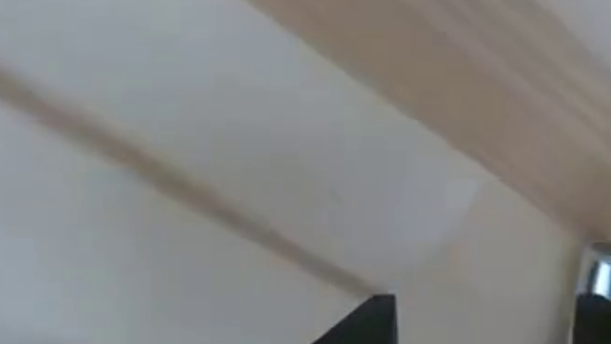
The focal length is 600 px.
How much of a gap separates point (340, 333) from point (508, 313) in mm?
79

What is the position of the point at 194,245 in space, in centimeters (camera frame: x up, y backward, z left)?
(-1.7, -14.1, 2.4)

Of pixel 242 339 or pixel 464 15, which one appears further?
pixel 242 339

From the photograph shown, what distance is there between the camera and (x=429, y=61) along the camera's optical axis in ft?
0.42

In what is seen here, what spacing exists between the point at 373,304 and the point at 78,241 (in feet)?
0.24

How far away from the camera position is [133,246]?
141 mm

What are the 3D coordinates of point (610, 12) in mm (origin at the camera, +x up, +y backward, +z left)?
(35, -123, -66)

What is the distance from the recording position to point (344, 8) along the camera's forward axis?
0.12 meters

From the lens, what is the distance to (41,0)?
4.92 inches

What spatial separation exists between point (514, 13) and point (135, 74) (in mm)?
79

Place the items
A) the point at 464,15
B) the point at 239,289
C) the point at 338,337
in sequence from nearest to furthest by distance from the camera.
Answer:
the point at 338,337 < the point at 464,15 < the point at 239,289

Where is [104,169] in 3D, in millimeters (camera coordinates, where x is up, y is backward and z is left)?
(0, -135, 41)

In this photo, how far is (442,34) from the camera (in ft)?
0.41

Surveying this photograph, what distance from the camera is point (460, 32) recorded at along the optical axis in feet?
0.41

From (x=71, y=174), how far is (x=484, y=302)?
9.9 cm

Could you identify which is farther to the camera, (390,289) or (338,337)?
(390,289)

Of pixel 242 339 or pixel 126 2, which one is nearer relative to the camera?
pixel 126 2

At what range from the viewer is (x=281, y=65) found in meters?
0.13

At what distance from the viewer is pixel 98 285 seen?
144 millimetres

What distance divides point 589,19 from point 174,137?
0.09m

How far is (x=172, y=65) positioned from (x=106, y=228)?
1.53 inches

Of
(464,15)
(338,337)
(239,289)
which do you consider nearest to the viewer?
(338,337)

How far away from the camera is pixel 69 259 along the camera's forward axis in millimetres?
142
